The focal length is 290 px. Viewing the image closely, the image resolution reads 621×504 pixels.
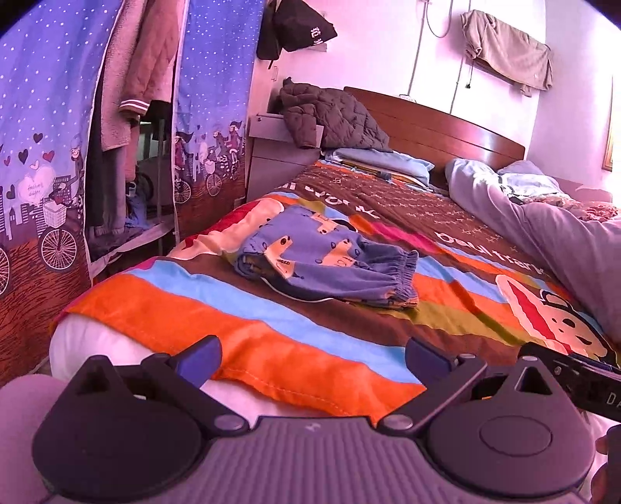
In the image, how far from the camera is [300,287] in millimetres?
300

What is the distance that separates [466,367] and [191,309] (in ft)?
0.599

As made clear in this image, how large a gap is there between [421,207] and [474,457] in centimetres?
111.5

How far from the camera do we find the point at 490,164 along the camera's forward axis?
1.806 m

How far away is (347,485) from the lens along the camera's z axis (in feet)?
0.134

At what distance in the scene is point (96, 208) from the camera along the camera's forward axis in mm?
595

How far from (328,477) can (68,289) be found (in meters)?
0.722

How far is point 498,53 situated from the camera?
4.472 feet

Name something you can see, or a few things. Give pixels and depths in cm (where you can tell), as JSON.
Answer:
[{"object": "blue fabric wardrobe", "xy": [50, 116]}, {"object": "dark quilted jacket", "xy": [333, 116], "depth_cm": 149.6}, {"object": "striped bedspread", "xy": [241, 329], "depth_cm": 19.0}, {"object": "wooden headboard", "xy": [439, 127], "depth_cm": 180.3}, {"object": "nightstand", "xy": [279, 154], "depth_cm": 163.3}, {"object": "rumpled lilac duvet", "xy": [543, 221], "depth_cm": 74.8}]

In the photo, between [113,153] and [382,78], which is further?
[382,78]

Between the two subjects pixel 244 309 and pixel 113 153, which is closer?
pixel 244 309

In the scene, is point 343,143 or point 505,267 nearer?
point 505,267

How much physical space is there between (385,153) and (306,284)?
5.582 feet

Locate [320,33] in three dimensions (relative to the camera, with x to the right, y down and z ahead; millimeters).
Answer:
(35, -1296, 1192)

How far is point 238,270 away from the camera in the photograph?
0.309 meters

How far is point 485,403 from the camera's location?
0.060m

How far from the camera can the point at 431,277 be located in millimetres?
475

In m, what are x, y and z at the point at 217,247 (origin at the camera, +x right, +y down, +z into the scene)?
(-0.117, -0.024, 0.336)
